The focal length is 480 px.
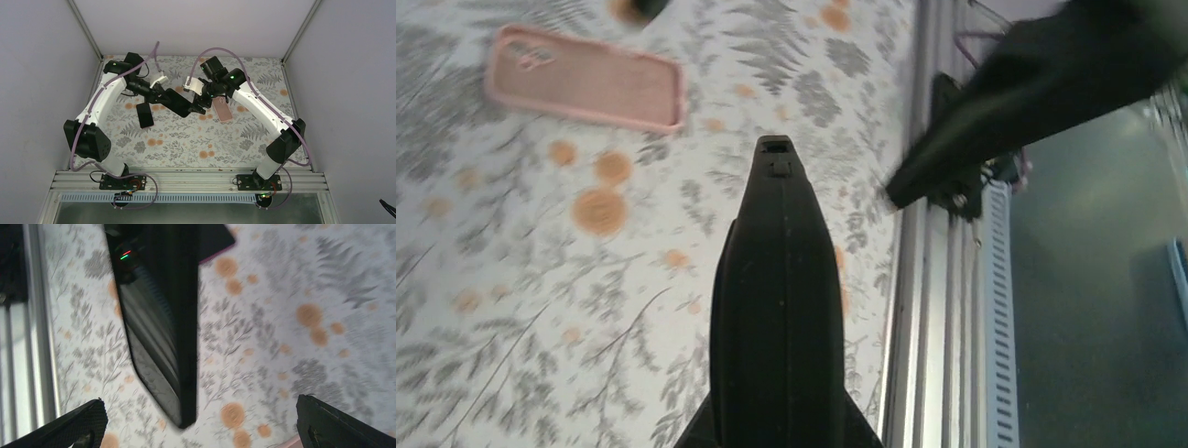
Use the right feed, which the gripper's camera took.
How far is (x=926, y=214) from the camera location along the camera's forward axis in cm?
51.3

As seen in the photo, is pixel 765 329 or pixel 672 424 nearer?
pixel 765 329

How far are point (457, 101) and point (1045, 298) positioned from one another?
1.948ft

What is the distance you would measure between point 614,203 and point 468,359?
14.3cm

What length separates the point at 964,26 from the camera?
716 millimetres

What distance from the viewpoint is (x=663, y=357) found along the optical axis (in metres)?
0.34

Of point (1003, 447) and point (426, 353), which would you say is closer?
point (426, 353)

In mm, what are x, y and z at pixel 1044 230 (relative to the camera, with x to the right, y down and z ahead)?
(306, 8, 593)

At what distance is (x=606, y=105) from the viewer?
1.287 feet

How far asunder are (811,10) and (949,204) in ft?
0.92

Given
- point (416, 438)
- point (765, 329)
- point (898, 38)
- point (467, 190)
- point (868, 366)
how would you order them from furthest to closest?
point (898, 38) > point (868, 366) > point (467, 190) > point (416, 438) > point (765, 329)

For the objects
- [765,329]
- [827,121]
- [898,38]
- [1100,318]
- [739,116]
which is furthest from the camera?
[898,38]

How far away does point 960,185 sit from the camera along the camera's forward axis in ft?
1.77

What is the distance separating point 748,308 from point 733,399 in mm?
13

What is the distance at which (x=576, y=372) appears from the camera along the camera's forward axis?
12.05 inches

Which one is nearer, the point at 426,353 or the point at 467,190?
the point at 426,353

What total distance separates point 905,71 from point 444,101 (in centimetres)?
49.1

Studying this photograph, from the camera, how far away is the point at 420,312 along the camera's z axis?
0.28 m

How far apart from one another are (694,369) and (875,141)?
1.034 ft

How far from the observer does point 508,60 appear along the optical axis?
1.205 ft

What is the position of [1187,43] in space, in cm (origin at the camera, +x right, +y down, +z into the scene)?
(8.8, -4.0, 11.0)

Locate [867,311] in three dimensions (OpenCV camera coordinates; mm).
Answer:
(67, 78, 433)

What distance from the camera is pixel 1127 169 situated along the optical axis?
75.0 centimetres
